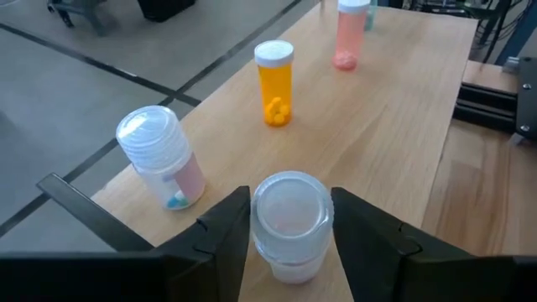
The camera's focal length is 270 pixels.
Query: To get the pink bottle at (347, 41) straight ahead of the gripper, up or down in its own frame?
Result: up
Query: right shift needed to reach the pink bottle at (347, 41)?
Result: yep
